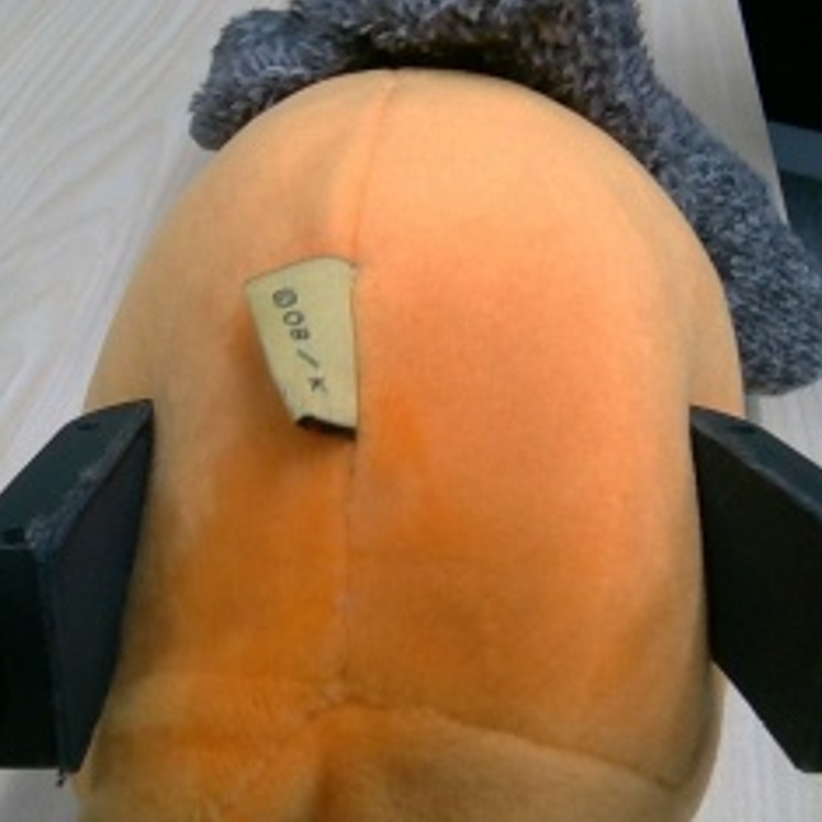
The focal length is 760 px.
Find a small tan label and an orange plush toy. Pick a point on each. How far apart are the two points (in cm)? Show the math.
Small tan label: at (302, 292), depth ≈ 7.5 cm
Orange plush toy: at (421, 341), depth ≈ 7.2 cm
Gap in the image plane ≈ 1.3 cm
Depth gap = 7.5 - 7.2 = 0.3 cm
Distance = √(gap in the image plane² + depth gap²) = √(1.3² + 0.3²) = 1.3 cm
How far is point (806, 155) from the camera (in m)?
1.32
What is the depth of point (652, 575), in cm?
6.8
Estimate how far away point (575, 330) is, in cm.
7.4
